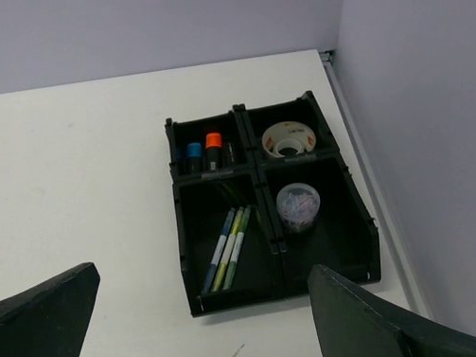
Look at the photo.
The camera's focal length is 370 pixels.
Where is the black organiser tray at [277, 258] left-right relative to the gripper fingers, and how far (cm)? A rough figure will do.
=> 8 centimetres to the right
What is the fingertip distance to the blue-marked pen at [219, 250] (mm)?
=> 387 millimetres
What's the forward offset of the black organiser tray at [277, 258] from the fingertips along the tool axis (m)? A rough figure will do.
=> 0.18 metres
